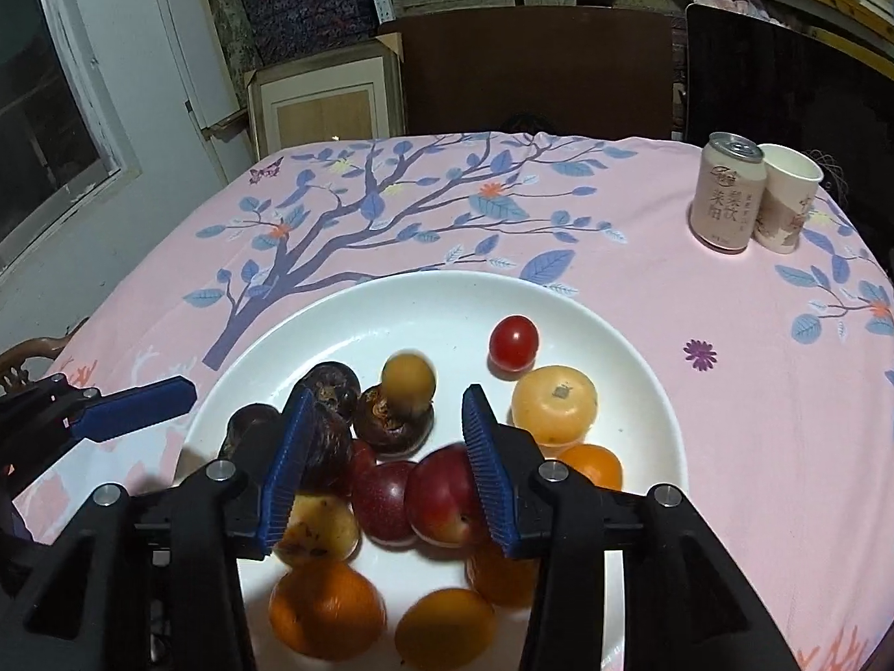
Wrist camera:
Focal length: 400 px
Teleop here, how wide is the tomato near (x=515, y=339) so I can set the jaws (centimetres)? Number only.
2.7
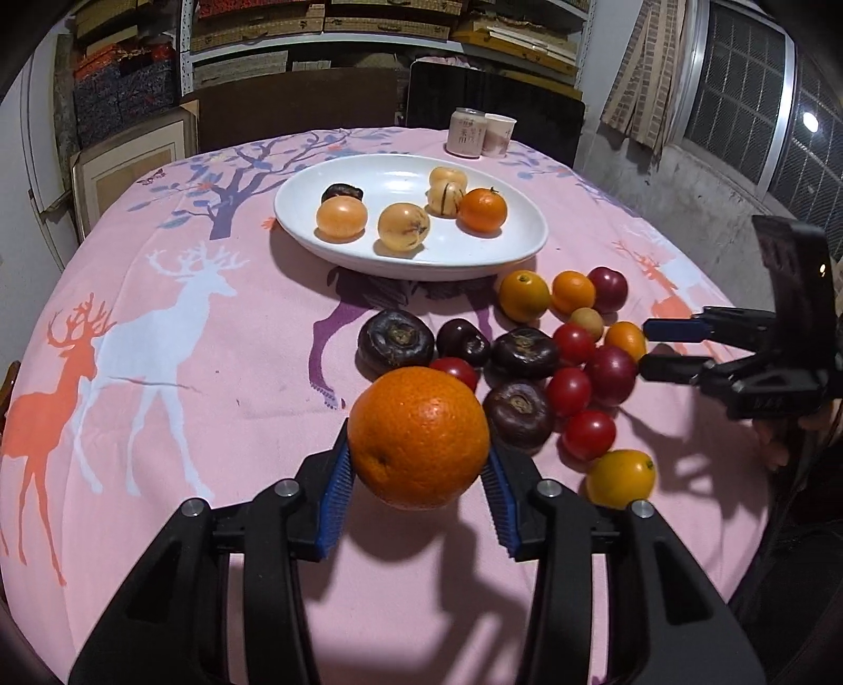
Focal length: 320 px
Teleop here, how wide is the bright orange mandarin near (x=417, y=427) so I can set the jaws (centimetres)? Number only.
4.3
